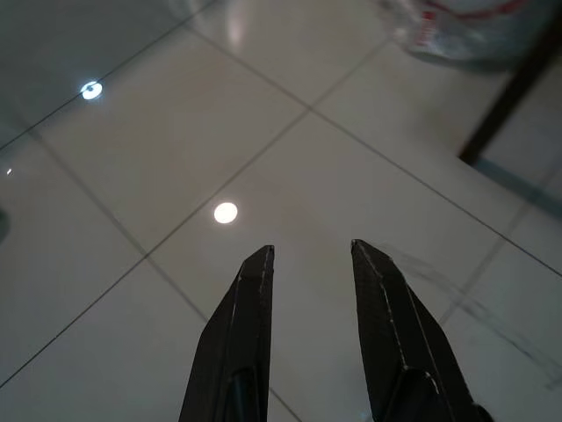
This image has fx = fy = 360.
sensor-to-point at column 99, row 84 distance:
93 cm.
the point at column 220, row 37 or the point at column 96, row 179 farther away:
The point at column 220, row 37.
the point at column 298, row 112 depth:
89 cm.
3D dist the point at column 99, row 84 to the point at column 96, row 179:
29 cm.
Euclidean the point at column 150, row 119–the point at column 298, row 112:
37 cm.
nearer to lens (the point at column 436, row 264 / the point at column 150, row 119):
The point at column 436, row 264.
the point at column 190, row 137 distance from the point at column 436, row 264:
62 cm.
